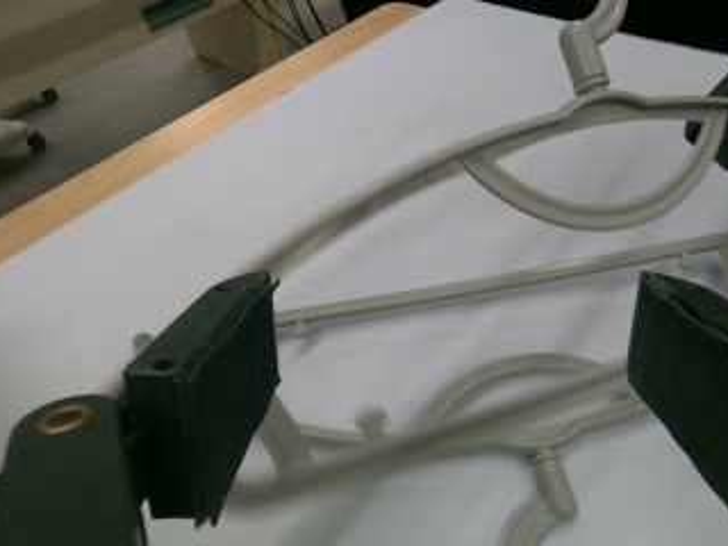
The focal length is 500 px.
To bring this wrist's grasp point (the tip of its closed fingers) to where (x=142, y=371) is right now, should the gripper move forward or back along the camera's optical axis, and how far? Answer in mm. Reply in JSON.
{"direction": "back", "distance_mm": 46}

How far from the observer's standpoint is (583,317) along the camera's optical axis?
0.899ft

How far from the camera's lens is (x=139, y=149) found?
49.0 centimetres

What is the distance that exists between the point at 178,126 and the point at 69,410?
49.2cm

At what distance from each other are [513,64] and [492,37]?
62 mm

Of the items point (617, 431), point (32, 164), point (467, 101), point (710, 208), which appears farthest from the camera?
point (32, 164)

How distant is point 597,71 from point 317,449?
0.210m

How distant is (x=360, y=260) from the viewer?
330mm

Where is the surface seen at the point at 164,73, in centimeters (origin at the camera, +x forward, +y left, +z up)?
(187.4, 73.0, 73.6)

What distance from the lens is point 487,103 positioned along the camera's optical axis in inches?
16.94

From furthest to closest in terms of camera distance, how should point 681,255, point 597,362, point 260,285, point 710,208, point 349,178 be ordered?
point 349,178 → point 710,208 → point 681,255 → point 597,362 → point 260,285

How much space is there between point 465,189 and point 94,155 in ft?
5.051

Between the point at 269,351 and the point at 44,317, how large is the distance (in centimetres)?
31.0

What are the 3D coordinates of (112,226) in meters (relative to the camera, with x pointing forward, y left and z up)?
(0.391, 0.191, 0.036)

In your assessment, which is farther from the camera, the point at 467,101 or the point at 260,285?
the point at 467,101

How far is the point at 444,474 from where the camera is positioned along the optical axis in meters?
0.231

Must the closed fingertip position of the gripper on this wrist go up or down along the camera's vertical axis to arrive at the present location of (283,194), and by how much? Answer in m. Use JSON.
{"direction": "up", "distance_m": 0.068}

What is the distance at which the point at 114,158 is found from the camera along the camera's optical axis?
0.484m

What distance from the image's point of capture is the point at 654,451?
221 millimetres

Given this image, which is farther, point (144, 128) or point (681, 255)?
point (144, 128)

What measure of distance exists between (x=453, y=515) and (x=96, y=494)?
19.9cm

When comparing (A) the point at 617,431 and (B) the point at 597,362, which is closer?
(A) the point at 617,431

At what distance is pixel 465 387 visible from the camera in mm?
252

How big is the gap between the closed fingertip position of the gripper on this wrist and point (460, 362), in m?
0.165

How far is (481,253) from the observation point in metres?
0.318

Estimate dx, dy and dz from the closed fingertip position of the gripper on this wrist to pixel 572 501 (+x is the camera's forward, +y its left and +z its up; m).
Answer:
(0.096, -0.073, -0.093)

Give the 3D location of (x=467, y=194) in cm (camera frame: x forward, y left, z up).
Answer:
(35.7, -7.6, 5.7)
